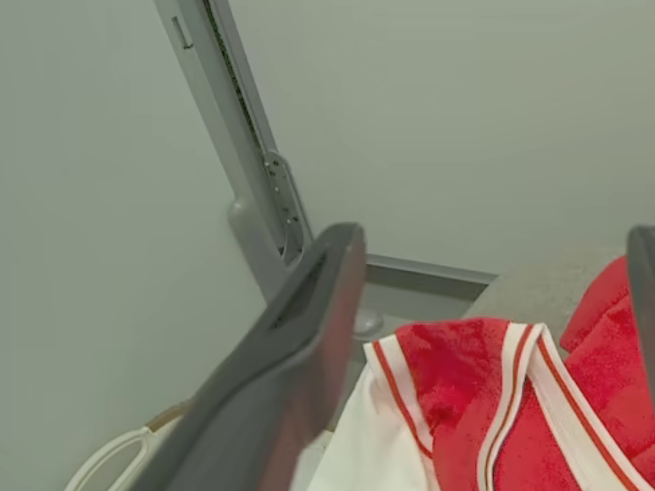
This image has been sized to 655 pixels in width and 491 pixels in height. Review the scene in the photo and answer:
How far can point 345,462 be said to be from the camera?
32.4 centimetres

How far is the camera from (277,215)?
94.8 cm

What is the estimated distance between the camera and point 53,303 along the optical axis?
2.137 feet

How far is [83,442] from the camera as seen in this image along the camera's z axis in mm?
702

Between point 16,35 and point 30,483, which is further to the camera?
point 30,483

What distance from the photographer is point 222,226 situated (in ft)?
2.66

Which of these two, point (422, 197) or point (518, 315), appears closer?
point (518, 315)

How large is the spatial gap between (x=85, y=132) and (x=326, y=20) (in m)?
0.29

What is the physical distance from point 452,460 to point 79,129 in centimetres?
49.6

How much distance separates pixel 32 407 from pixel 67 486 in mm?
80

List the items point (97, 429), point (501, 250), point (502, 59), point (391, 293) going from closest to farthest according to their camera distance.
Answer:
1. point (502, 59)
2. point (97, 429)
3. point (501, 250)
4. point (391, 293)

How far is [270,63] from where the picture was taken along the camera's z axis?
85.1cm

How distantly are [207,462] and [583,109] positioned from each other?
25.59 inches

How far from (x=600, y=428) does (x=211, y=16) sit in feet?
2.38

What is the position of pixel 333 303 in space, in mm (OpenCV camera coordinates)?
(1, 8, 89)

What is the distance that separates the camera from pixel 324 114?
85.0 cm

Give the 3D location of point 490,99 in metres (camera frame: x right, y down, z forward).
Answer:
(0.178, -0.162, 0.695)

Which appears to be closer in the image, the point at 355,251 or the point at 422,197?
the point at 355,251

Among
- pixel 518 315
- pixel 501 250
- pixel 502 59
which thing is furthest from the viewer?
pixel 501 250

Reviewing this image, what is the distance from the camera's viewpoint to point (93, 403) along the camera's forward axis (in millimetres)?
704

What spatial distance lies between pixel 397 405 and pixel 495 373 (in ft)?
0.18

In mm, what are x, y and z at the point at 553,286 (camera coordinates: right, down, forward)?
(150, 28, 418)

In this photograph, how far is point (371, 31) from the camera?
73.0 centimetres
